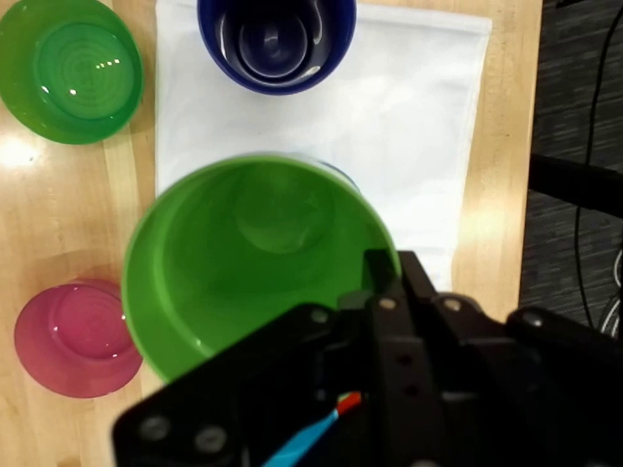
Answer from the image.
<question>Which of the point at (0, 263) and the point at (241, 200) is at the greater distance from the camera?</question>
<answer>the point at (0, 263)</answer>
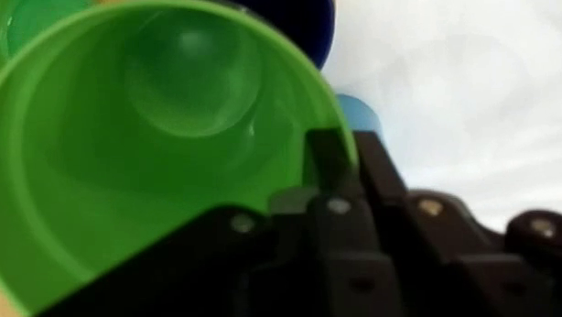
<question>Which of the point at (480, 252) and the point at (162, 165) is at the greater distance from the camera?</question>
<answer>the point at (162, 165)</answer>
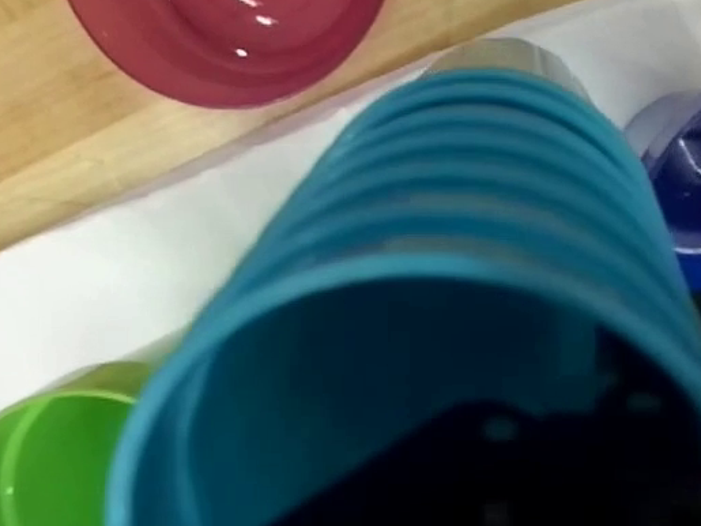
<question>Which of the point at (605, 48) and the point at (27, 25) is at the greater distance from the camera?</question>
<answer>the point at (27, 25)</answer>
